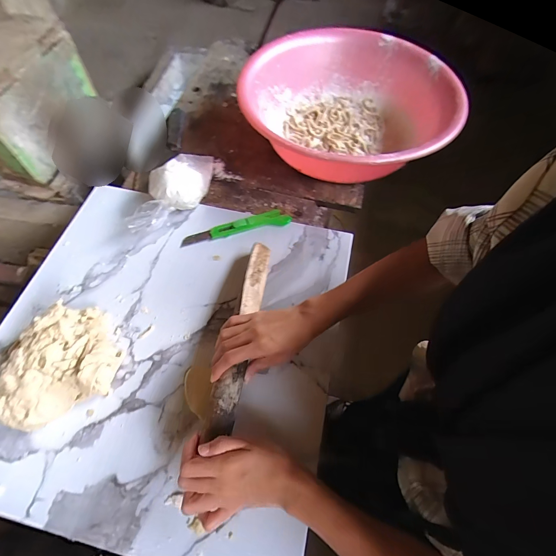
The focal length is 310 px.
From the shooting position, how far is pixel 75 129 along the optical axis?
0.88 metres

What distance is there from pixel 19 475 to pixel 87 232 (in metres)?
0.36

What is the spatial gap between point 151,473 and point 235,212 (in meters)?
0.42

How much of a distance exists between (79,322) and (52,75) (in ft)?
2.41

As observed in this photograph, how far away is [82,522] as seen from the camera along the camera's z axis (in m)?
0.35

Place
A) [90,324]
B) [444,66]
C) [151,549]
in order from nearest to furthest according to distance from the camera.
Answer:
1. [151,549]
2. [90,324]
3. [444,66]

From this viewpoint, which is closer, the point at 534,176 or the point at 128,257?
the point at 534,176

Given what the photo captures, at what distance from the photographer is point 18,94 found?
0.70 metres

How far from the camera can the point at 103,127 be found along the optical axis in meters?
0.94

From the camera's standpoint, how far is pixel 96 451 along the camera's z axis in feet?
1.27

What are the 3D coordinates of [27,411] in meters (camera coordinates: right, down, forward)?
(-0.305, 0.162, 0.374)

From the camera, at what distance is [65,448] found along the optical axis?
15.31 inches

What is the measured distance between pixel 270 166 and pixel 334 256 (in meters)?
0.24

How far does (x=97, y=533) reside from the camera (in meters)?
0.35

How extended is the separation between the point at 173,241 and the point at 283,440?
35.9 centimetres

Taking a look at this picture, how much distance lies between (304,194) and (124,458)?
510mm

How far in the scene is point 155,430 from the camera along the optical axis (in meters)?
0.40

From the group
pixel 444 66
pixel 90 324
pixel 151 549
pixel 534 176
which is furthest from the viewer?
pixel 444 66

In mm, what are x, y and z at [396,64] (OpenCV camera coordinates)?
(266, -479, 690)

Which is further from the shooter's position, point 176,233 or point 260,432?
point 176,233

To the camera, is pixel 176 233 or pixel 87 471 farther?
pixel 176 233

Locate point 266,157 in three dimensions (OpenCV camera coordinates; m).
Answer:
(-0.025, -0.249, 0.635)

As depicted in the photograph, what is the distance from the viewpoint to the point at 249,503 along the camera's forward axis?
12.66 inches
